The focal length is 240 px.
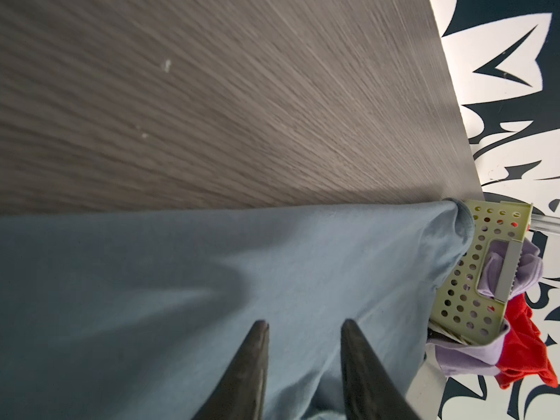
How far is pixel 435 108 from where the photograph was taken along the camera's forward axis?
8.73 inches

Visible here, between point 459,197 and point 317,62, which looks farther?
point 459,197

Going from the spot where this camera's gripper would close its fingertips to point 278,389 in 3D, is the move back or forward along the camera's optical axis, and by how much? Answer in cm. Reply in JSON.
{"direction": "forward", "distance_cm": 4.2}

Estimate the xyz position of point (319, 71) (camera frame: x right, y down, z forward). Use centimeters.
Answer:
(2.0, -6.5, 11.4)

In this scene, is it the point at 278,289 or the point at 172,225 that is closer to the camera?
the point at 172,225

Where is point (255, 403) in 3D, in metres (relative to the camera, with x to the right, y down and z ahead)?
(-0.008, 0.060, 0.081)

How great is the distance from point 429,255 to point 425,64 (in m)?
0.184

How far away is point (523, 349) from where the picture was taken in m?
0.290

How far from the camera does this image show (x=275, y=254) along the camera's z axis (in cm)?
11.6

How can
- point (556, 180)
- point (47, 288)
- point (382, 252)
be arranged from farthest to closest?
point (556, 180), point (382, 252), point (47, 288)

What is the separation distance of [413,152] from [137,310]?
22.3 cm

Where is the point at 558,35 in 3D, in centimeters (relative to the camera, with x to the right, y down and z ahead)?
(27.2, -15.9, 19.8)

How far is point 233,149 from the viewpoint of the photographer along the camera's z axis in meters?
0.095

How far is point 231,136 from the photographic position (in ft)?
0.304

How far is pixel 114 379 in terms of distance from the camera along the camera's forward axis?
0.084 meters

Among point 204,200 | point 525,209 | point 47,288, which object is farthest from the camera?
point 525,209

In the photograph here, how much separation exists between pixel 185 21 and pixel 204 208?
0.057 meters

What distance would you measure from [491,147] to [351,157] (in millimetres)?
423

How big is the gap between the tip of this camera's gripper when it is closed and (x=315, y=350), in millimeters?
66

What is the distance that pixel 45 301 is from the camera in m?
0.070

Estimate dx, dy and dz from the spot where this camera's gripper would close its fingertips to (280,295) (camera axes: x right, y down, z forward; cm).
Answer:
(-0.7, -0.6, 2.9)

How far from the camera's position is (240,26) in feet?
0.282

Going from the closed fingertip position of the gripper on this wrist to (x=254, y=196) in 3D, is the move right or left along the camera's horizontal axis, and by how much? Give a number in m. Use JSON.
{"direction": "left", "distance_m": 0.019}

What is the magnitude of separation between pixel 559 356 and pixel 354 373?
859mm

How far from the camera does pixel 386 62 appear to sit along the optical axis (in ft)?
0.489

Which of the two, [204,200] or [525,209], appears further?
[525,209]

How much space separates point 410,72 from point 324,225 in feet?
0.458
